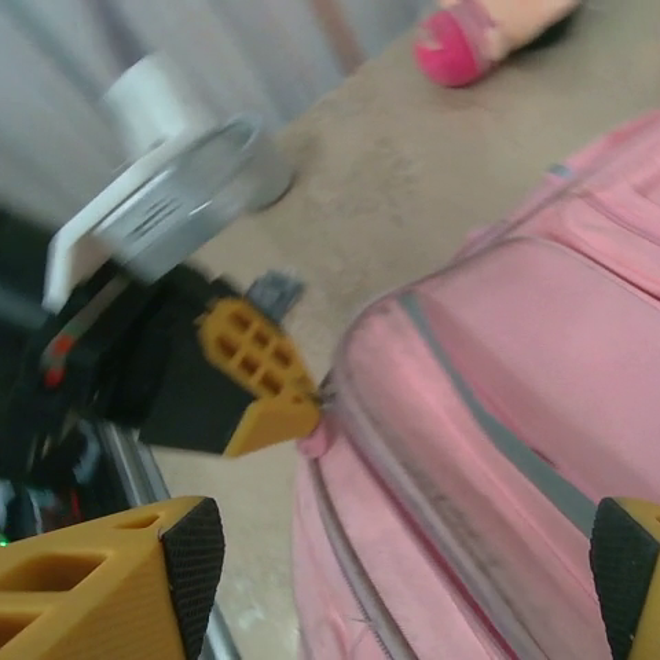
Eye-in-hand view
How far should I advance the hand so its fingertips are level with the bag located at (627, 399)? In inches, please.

approximately 5.5 in

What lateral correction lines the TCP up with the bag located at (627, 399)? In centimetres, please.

10.0 cm right

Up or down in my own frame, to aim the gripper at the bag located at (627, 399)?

down

